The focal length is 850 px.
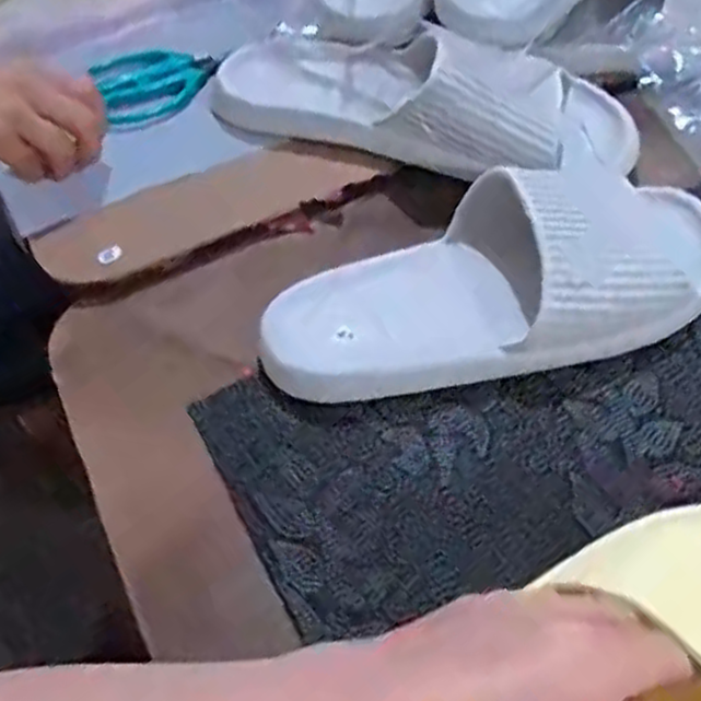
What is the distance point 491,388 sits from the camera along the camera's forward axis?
454 mm

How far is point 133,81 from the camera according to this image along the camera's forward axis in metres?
0.618

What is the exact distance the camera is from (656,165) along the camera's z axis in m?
0.562

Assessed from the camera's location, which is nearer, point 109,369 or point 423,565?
point 423,565

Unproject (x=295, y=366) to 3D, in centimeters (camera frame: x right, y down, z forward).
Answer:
(-3.0, 0.9, 45.9)

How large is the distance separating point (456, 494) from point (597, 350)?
0.115 meters

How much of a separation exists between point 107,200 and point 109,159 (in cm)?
2.8

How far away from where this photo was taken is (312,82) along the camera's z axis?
0.608 meters

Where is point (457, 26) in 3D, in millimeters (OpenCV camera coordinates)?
(74, -225, 580)

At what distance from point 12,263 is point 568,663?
26.46 inches

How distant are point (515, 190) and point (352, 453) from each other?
16.8 centimetres

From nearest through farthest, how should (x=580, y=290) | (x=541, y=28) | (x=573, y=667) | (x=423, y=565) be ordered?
1. (x=573, y=667)
2. (x=423, y=565)
3. (x=580, y=290)
4. (x=541, y=28)

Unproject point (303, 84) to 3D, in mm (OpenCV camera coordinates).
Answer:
(-34, -194, 609)

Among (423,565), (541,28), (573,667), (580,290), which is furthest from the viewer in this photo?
(541,28)

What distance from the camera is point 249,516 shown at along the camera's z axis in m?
0.420

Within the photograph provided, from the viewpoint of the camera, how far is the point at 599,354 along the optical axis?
1.525ft

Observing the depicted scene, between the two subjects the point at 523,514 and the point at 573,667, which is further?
the point at 523,514

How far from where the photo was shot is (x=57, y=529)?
0.942 m

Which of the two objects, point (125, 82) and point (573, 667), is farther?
point (125, 82)

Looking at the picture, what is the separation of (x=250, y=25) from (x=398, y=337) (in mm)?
388

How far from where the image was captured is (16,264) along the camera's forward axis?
79.7 cm

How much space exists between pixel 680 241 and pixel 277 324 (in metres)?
0.236

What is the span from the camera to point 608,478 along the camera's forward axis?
42.7 cm
